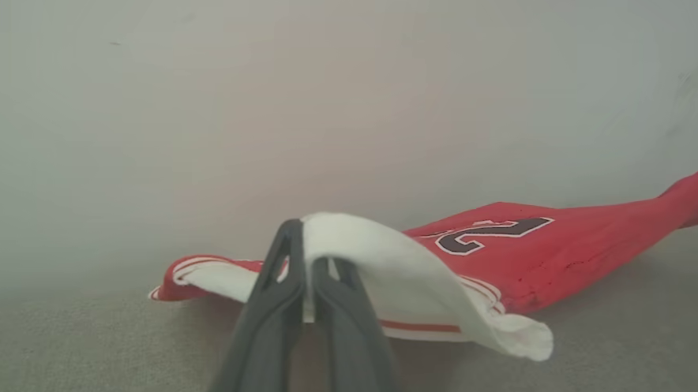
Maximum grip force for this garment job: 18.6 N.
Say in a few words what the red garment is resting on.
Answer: A grey surface
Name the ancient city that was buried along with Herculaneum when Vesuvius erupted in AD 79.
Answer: Pompeii was buried along with Herculaneum.
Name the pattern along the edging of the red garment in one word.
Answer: Stripes
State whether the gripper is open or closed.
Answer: Closed, pinching fabric
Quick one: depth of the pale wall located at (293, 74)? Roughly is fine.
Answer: It's about 0.42 m away.
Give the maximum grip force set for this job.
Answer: 18.6 N
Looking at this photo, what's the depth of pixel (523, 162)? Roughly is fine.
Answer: About 0.57 m from the camera.
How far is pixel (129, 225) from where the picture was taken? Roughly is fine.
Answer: I'd say 0.46 m.
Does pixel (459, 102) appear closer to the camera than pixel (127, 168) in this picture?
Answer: no
